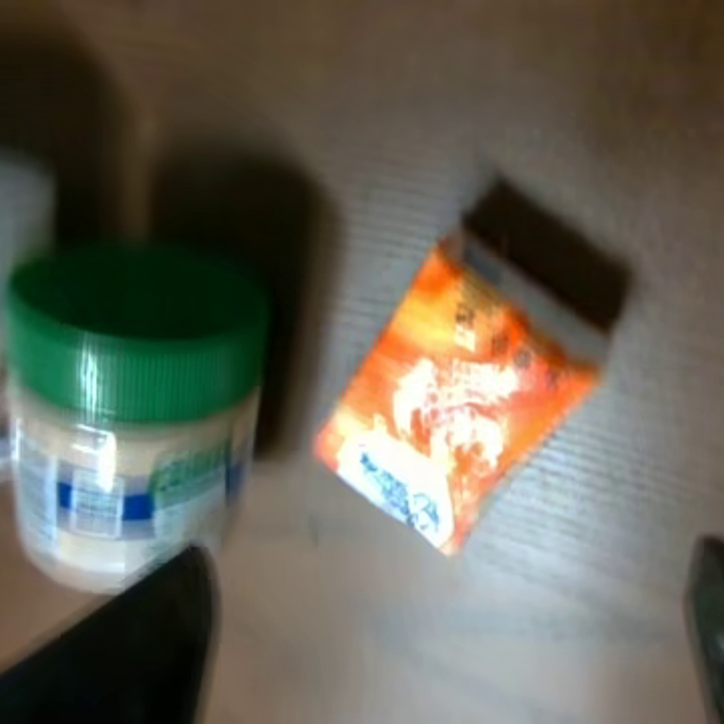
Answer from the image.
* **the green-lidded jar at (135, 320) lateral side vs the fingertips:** left
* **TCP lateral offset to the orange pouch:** 0.3 inches right
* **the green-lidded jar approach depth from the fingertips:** 3.0 inches
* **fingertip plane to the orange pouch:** 2.7 inches
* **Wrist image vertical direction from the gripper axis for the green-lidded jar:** up
